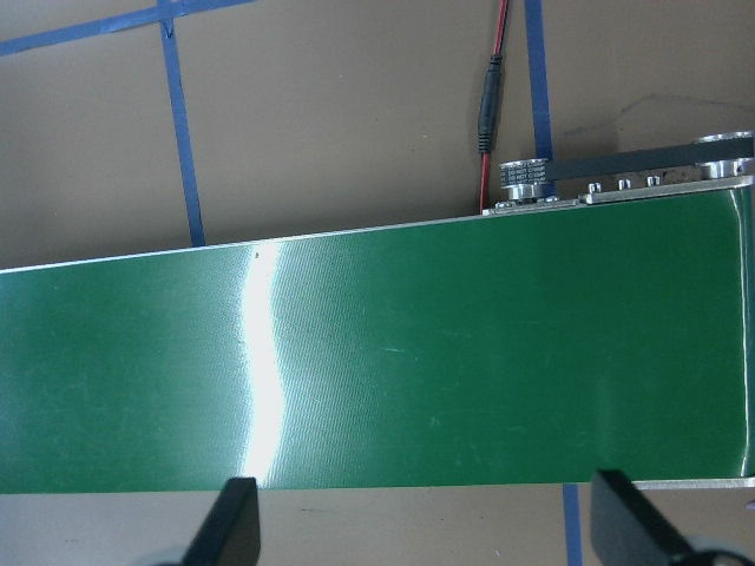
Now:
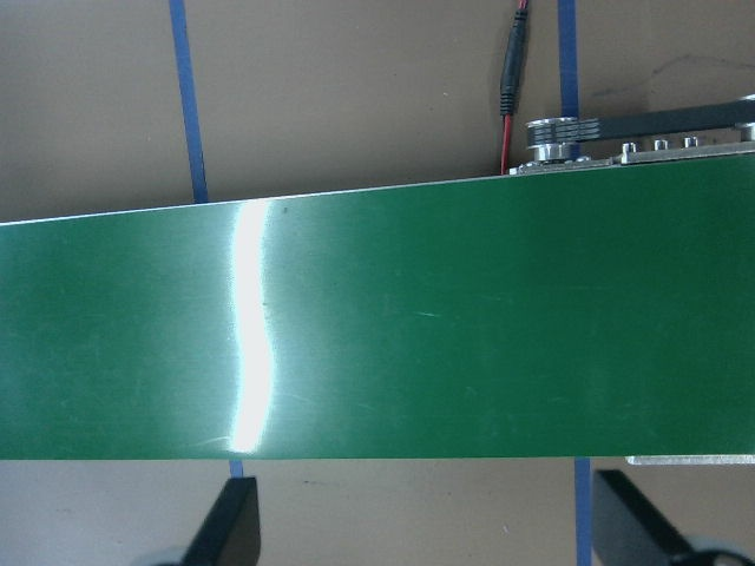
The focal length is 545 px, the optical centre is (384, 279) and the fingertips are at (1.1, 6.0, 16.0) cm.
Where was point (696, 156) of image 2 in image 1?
[657, 195]
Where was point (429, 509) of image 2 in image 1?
[423, 535]
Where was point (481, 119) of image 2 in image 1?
[461, 159]
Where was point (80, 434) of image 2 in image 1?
[71, 468]
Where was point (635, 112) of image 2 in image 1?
[602, 151]
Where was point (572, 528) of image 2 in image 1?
[563, 552]
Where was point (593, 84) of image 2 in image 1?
[565, 123]
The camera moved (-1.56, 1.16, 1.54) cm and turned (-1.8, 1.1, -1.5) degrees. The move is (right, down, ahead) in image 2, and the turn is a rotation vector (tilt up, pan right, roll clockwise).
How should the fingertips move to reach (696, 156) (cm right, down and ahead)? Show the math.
Match in image 1: (657, 195)
Lens distortion: small
Without the rotation = (657, 195) rotated by (1.8, -1.1, 1.5) degrees = (648, 185)
Disparity in x = 648 - 696 = -48 px
Pixels from centre = 648 - 384 = 264 px
Depth = (focal length * move right - pixels from centre * move ahead) / disparity = (545 * (-1.56) - 264 * 1.54) / (-48) = (-850.2 - 406.56) / (-48) = -1256.76 / (-48) = 26.2 cm
Right of the camera = (x - centre x) * depth / focal length = (696 - 384) * 26.2 / 545 = 15.0 cm
Down from the camera = (y - centre y) * depth / focal length = (156 - 279) * 26.2 / 545 = -5.9 cm
From the fingertips = (right, down, depth) - fingertips = (15.0, -5.9, 26.2) - (1.1, 6.0, 16.0) = (13.9, -11.9, 10.2) cm
Between the fingers? no
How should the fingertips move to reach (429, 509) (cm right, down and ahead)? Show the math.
Match in image 1: (423, 535)
Lens distortion: small
Without the rotation = (423, 535) rotated by (1.8, -1.1, 1.5) degrees = (406, 515)
Disparity in x = 406 - 429 = -23 px
Pixels from centre = 406 - 384 = 22 px
Depth = (focal length * move right - pixels from centre * move ahead) / disparity = (545 * (-1.56) - 22 * 1.54) / (-23) = (-850.2 - 33.88) / (-23) = -884.08 / (-23) = 38.4 cm
Right of the camera = (x - centre x) * depth / focal length = (429 - 384) * 38.4 / 545 = 3.2 cm
Down from the camera = (y - centre y) * depth / focal length = (509 - 279) * 38.4 / 545 = 16.2 cm
From the fingertips = (right, down, depth) - fingertips = (3.2, 16.2, 38.4) - (1.1, 6.0, 16.0) = (2.1, 10.2, 22.4) cm
Between the fingers? no
